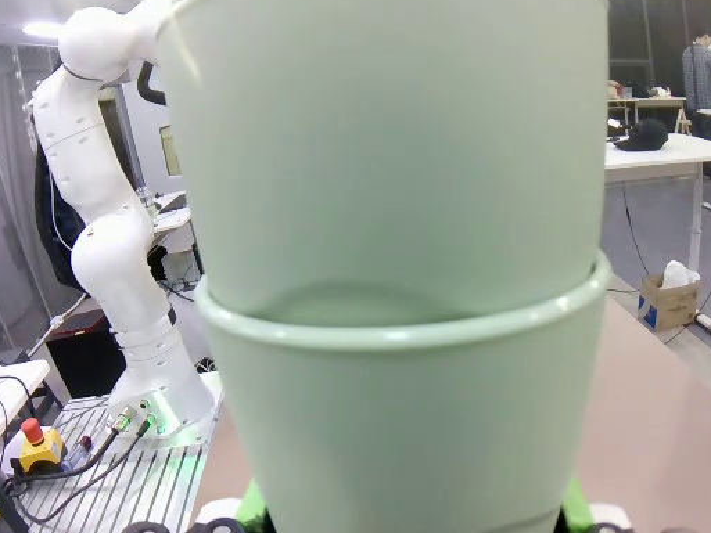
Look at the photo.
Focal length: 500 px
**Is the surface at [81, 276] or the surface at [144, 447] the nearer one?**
surface at [81, 276]

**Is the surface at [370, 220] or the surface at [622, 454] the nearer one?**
surface at [370, 220]

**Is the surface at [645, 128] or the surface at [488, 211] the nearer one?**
surface at [488, 211]

